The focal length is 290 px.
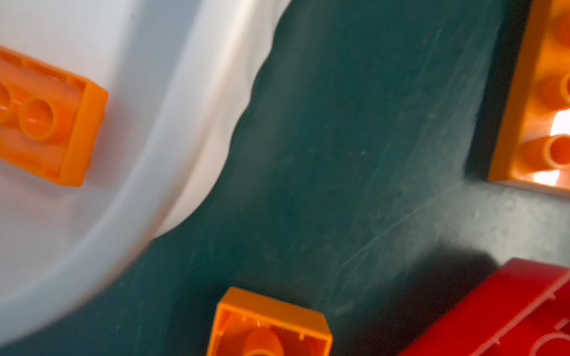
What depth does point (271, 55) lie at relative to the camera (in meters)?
0.105

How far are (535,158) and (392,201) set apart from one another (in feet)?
0.125

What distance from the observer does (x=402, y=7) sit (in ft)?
0.350

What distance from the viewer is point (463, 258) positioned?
0.331 feet

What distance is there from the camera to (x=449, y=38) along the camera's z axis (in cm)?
10.6

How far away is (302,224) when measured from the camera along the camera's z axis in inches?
3.98

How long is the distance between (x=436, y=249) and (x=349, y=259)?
2.8 cm

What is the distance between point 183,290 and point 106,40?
8.6 cm

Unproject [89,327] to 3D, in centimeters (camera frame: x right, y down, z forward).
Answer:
(-7.4, 5.2, 9.8)

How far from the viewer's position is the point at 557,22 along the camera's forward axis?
99 mm

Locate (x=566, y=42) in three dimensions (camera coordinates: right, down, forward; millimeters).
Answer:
(77, -34, 98)

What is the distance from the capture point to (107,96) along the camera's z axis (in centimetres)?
9.1

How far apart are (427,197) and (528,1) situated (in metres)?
0.063

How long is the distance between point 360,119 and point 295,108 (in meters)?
0.022

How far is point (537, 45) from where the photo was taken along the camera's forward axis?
0.101 m

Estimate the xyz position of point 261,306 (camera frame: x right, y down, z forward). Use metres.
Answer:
(-0.008, 0.037, 0.086)

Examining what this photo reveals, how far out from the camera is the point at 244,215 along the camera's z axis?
101 millimetres

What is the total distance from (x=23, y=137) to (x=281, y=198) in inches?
3.32

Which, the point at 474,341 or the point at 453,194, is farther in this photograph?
the point at 453,194

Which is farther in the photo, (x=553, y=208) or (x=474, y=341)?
(x=553, y=208)

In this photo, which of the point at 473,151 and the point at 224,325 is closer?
the point at 224,325
